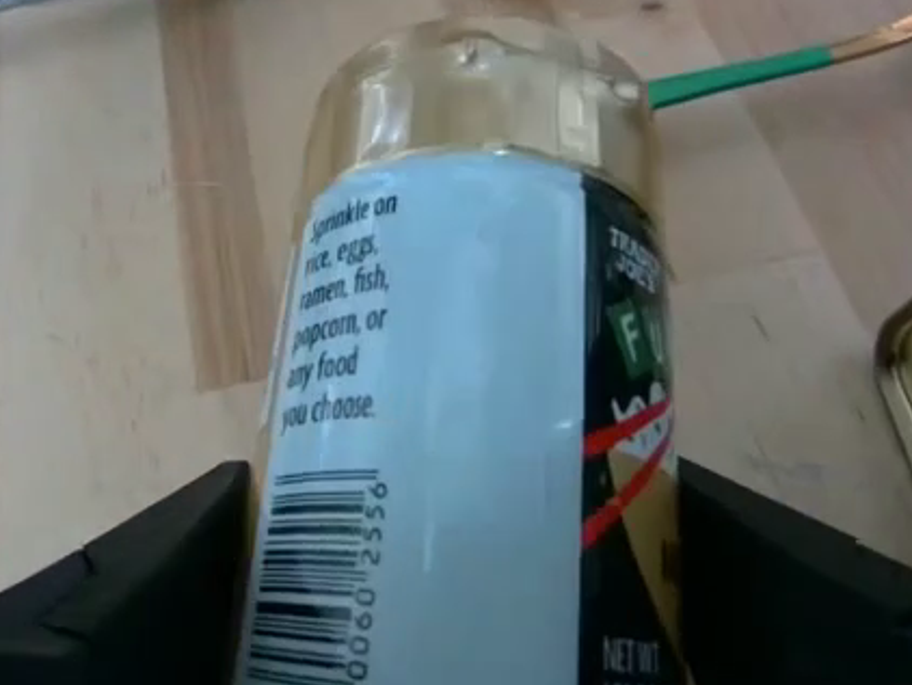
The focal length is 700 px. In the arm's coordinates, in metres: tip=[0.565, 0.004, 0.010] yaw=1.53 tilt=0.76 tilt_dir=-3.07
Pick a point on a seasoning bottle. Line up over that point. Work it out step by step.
Seasoning bottle: pixel (467, 400)
Going straight down, the gripper lands at: (442, 487)
Error right in the picture ≈ 0.004 m
Error up in the picture ≈ 0.001 m
Picture right, in the arm's axes = (cos(yaw), sin(yaw)) = (cos(1.53), sin(1.53)) = (0.041, 0.999)
Picture up, in the arm's axes = (-sin(yaw), cos(yaw)) = (-0.999, 0.041)
Move = error right × picture right + error up × picture up = 0.004 × (0.041, 0.999) + 0.001 × (-0.999, 0.041) = (-0.001, 0.004) m
New position = tip + move = (0.565, 0.004) + (-0.001, 0.004) = (0.564, 0.008) m
Distance to move = √((-0.001)² + 0.004²) = 0.004 m
Lined up already (within 0.02 m)? 0.004 < 0.02, so yes
